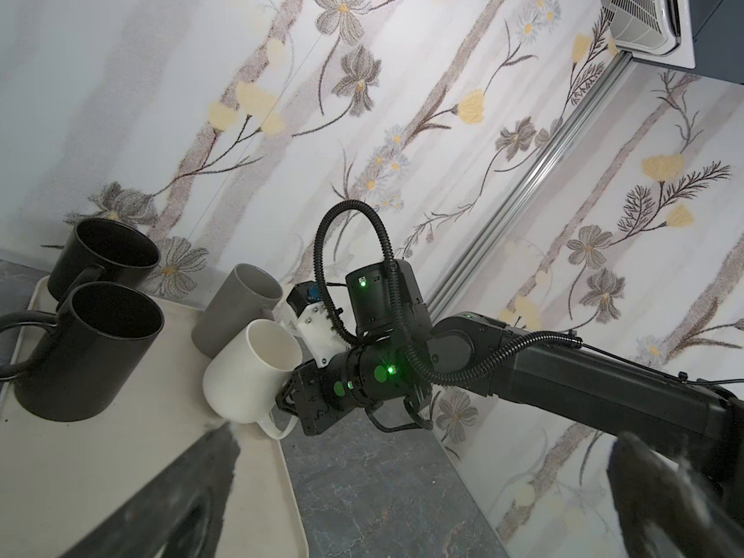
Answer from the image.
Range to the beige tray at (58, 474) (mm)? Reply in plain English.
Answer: About 316 millimetres from the camera.
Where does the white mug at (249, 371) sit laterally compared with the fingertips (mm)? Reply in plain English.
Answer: Just about 205 millimetres to the left.
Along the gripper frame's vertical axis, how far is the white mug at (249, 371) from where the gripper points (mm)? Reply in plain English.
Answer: The TCP, moving up or down in gripper coordinates to center on the white mug at (249, 371), needs to go 257 millimetres down.
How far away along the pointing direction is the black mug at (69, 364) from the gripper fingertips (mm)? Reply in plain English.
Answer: 191 millimetres or so.
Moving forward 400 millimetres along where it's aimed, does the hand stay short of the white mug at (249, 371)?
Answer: no
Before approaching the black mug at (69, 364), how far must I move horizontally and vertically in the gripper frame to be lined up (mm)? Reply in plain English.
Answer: Aligning the claw with the black mug at (69, 364) in the gripper's own frame takes 309 millimetres to the left and 159 millimetres down.
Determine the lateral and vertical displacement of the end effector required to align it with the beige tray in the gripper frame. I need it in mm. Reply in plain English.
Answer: Shift 303 millimetres to the left and 223 millimetres down.
